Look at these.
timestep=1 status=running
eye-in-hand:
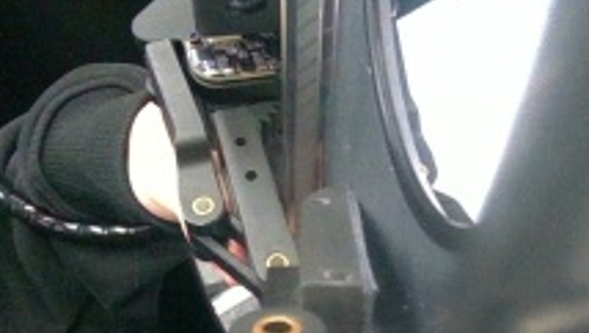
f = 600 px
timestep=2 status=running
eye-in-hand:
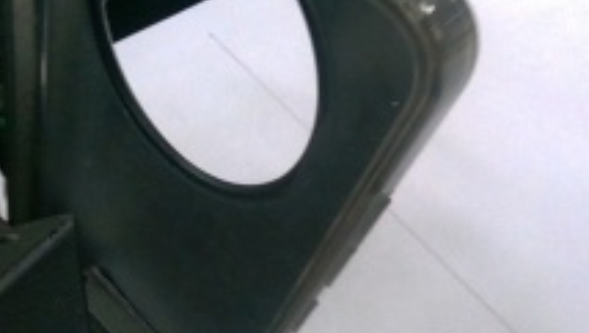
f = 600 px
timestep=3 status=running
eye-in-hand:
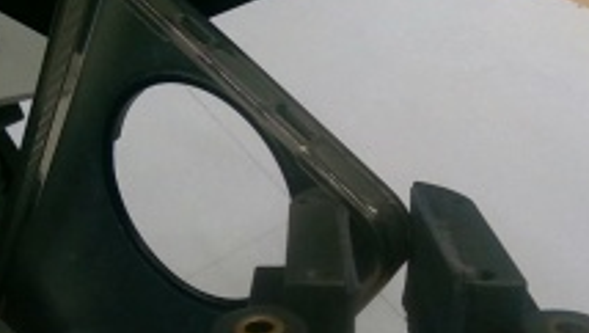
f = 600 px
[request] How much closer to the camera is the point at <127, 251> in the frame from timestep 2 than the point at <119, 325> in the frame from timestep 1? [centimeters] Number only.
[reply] 19.1
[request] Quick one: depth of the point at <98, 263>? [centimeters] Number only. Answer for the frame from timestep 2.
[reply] 16.1
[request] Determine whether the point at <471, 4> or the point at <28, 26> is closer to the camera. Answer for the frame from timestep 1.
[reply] point at <471, 4>
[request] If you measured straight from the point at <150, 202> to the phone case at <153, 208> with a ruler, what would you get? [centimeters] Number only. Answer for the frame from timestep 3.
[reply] 0.6
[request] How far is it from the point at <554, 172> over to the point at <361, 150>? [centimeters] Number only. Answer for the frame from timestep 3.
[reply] 11.8
